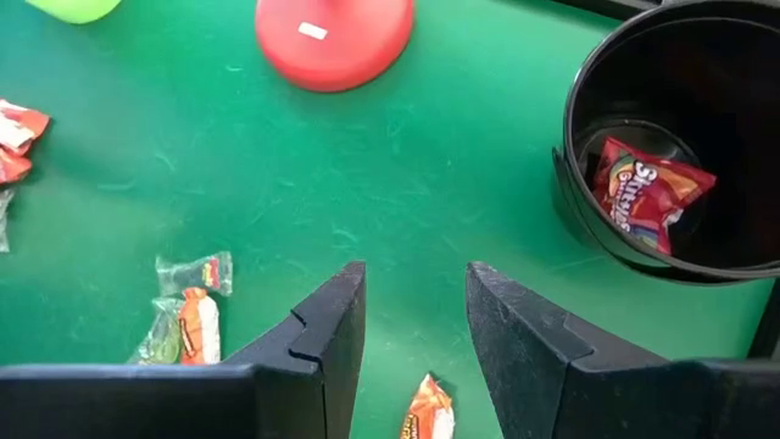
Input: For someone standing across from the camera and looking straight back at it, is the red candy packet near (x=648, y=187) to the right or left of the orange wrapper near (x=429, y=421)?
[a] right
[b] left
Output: b
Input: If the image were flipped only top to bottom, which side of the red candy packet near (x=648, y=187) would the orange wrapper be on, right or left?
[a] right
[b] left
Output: b
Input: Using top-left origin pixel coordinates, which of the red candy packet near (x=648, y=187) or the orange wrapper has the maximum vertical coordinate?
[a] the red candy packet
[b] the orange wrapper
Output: b
